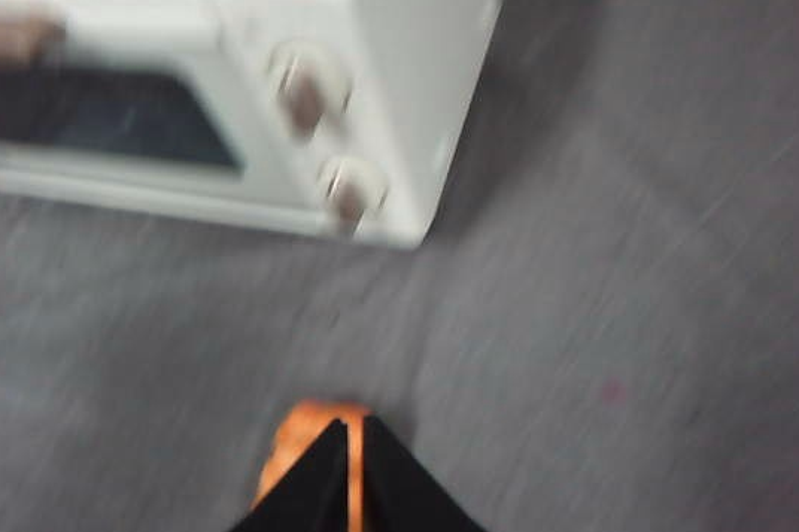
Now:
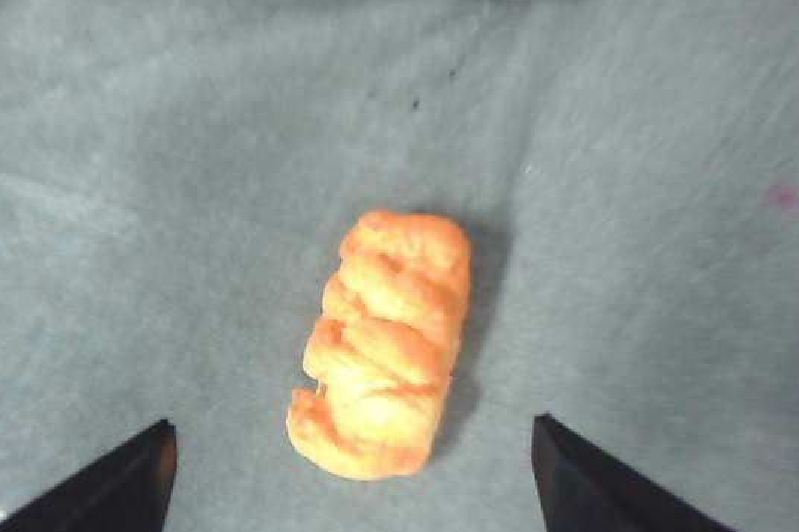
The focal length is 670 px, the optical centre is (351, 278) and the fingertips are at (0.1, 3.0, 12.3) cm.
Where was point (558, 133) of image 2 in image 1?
[446, 342]
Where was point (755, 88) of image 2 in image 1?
[584, 311]
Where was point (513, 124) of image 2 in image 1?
[412, 335]
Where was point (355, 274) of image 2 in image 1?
[289, 455]
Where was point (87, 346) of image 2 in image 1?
[47, 527]
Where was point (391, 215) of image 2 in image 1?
[318, 404]
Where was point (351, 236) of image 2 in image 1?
[285, 422]
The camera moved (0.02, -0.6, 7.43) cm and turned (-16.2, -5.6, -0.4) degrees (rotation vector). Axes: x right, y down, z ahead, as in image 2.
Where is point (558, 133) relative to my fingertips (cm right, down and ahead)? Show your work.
Same point in image 1: (446, 342)
Lens distortion: small
With the camera's turn undone = (446, 342) rotated by (16.2, 5.6, 0.4) degrees = (516, 151)
Disparity in x = 516 - 558 = -42 px
Pixels from centre = 516 - 351 = 165 px
Depth = (focal length × move right - pixels from centre × move ahead) / disparity = (670 × 0.02 - 165 × 7.43) / (-42) = (13.4 - 1225.95) / (-42) = -1212.55 / (-42) = 28.9 cm
Right of the camera = (x - centre x) × depth / focal length = (558 - 351) × 28.9 / 670 = 8.9 cm
Down from the camera = (y - centre y) × depth / focal length = (133 - 278) × 28.9 / 670 = -6.3 cm
From the fingertips = (right, down, depth) - fingertips = (8.9, -6.3, 28.9) - (0.1, 3.0, 12.3) = (8.8, -9.3, 16.6) cm
Between the fingers? no
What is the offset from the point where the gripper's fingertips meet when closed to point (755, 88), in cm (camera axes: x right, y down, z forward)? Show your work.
Same point in image 1: (584, 311)
Lens distortion: small
With the camera's turn undone = (584, 311) rotated by (16.2, 5.6, 0.4) degrees = (669, 118)
Disparity in x = 669 - 755 = -86 px
Pixels from centre = 669 - 351 = 318 px
Depth = (focal length × move right - pixels from centre × move ahead) / disparity = (670 × 0.02 - 318 × 7.43) / (-86) = (13.4 - 2362.74) / (-86) = -2349.34 / (-86) = 27.3 cm
Right of the camera ≈ 16.3 cm
Down from the camera ≈ -7.7 cm
From the fingertips = (right, down, depth) - fingertips = (16.3, -7.7, 27.3) - (0.1, 3.0, 12.3) = (16.2, -10.7, 15.0) cm
Between the fingers? no
